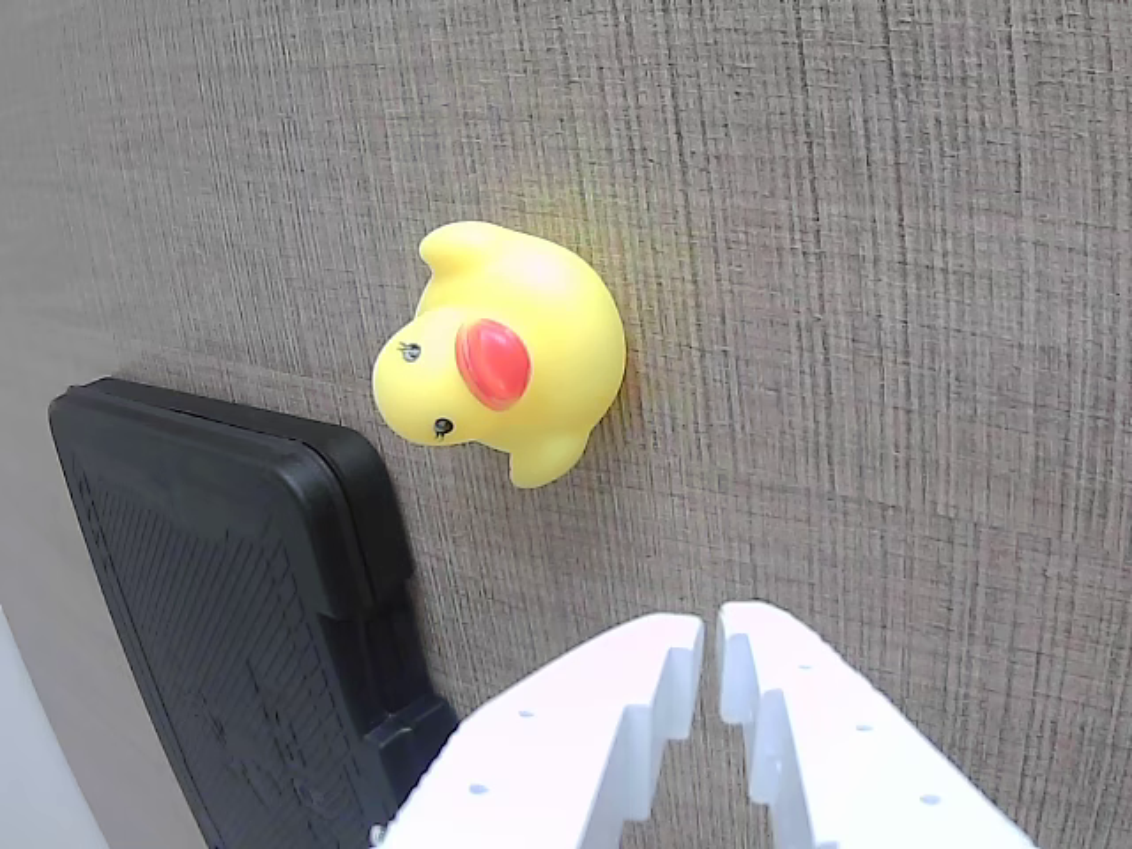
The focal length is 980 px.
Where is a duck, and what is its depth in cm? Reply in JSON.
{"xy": [504, 361], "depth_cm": 13.2}
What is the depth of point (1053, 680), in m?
0.126
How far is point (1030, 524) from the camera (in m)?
0.119
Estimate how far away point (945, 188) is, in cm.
11.0
